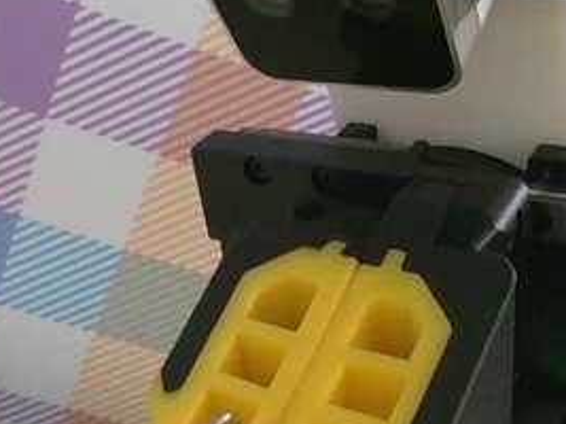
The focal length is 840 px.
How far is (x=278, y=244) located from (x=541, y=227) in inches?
1.92

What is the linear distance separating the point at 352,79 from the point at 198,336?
0.052 meters

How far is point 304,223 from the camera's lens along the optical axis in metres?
0.157

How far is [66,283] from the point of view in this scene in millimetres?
687

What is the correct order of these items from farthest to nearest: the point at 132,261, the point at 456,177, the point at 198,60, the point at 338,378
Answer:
the point at 132,261
the point at 198,60
the point at 456,177
the point at 338,378

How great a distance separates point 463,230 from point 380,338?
0.023 metres

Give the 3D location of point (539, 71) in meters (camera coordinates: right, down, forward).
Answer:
(0.044, -0.024, 0.149)

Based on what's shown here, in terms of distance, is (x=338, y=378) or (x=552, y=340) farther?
(x=552, y=340)

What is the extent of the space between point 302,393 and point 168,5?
0.508m

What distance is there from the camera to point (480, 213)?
0.143 metres

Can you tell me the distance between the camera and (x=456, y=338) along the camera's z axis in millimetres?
128

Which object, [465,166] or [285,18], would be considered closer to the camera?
[285,18]

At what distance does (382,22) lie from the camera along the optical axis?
13.2cm

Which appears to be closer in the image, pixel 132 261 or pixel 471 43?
pixel 471 43

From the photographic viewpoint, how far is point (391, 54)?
13.7 cm

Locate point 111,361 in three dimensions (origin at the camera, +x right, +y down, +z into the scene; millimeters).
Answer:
(-153, 133, 725)

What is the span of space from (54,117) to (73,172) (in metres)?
0.046

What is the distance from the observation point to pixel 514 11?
0.142 metres

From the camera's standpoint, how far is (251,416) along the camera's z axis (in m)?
0.131

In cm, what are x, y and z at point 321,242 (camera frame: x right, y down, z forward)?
(0.7, 0.6, 15.1)

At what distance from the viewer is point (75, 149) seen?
63.9 cm

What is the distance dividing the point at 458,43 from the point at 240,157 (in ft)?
0.185

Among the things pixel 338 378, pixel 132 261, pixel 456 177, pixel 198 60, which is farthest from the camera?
pixel 132 261
